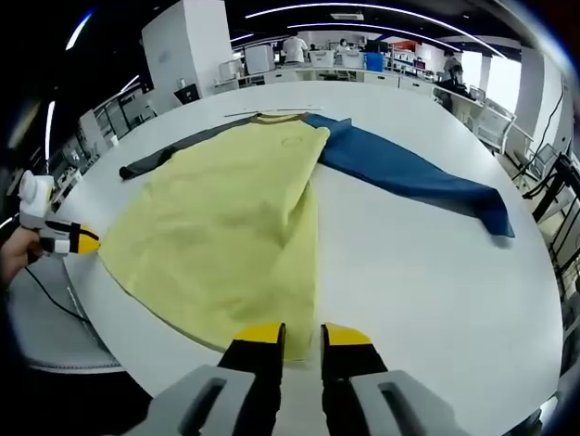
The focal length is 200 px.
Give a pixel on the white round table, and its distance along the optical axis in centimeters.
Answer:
(430, 273), 12.1 centimeters

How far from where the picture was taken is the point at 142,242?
0.190 m

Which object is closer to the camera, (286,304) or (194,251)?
(286,304)

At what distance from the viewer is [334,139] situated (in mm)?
274

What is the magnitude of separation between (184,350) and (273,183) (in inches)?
7.26

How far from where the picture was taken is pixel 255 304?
12.4cm

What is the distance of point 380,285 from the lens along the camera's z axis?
12.4cm

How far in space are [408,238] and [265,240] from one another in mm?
124

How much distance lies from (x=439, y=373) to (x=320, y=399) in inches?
3.26

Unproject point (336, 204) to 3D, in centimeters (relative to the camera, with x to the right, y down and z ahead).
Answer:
(4.5, -1.3, 18.6)

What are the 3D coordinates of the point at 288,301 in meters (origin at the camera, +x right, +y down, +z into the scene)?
(-0.001, 0.056, 0.122)

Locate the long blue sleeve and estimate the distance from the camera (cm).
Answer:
(411, 175), 20.4 cm

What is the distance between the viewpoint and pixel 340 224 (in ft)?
0.550

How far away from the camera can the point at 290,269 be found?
0.452 feet

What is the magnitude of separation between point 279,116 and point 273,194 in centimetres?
28.3

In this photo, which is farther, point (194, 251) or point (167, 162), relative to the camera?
point (167, 162)

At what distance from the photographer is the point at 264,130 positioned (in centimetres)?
34.4

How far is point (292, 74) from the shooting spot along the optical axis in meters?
1.855

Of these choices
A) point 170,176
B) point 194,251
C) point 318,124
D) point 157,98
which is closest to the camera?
point 194,251
